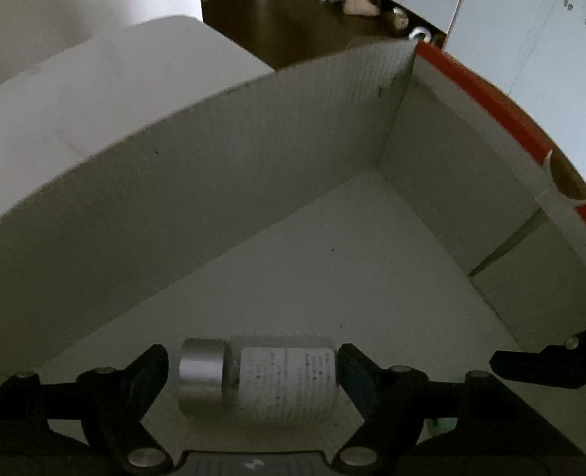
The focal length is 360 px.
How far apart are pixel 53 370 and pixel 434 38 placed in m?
1.896

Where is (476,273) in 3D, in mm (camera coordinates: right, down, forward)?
(114, 20, 202)

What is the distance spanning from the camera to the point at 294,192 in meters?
0.210

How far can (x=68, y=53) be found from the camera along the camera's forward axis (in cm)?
30.5

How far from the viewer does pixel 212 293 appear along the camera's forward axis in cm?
19.3

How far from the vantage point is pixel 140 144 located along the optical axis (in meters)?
0.125

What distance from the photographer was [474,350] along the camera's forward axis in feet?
0.612

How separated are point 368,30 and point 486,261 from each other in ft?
6.118

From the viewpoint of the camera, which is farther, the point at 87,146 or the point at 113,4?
the point at 113,4

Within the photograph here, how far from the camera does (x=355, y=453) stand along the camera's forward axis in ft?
0.197

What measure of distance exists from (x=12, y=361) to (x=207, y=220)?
5.28 inches

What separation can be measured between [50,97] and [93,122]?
79 millimetres

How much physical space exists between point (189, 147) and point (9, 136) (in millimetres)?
244

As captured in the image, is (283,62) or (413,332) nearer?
(413,332)

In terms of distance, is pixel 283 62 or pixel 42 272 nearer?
pixel 42 272

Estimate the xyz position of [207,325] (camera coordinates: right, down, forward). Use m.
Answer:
(-0.044, 0.046, 0.183)

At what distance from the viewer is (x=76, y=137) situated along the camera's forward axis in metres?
0.245

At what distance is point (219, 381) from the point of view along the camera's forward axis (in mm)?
117

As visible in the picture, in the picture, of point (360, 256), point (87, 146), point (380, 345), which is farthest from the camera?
point (87, 146)

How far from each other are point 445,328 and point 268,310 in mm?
104

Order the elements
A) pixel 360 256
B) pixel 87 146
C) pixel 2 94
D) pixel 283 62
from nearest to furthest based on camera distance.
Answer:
pixel 360 256, pixel 87 146, pixel 2 94, pixel 283 62

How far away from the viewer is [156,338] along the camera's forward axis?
17.7 centimetres

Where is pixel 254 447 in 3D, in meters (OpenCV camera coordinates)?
(-0.017, 0.102, 0.154)
